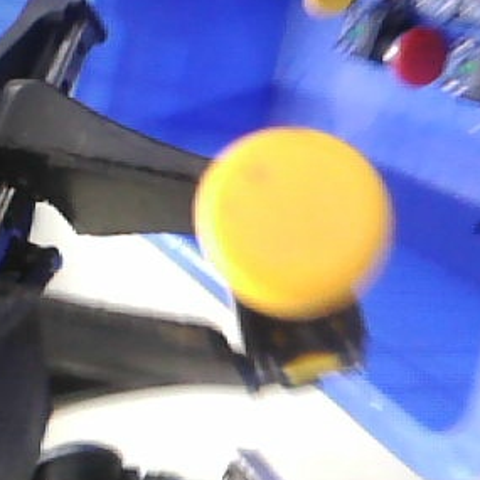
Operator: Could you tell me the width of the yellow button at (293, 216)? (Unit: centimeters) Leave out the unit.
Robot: 3.3
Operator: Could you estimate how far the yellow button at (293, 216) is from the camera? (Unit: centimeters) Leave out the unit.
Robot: 14.9
